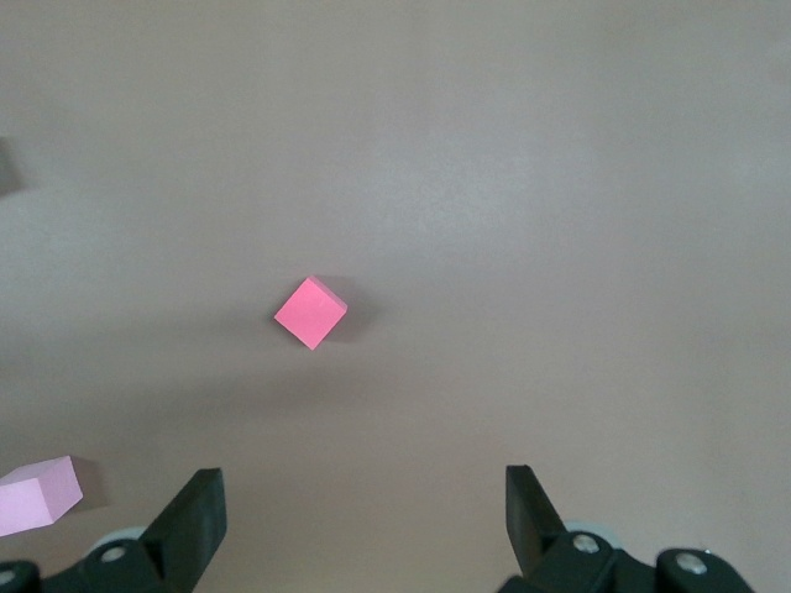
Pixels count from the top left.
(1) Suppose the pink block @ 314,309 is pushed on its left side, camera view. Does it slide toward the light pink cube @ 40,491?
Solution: no
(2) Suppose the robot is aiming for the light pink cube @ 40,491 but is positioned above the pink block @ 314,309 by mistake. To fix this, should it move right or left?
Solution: left
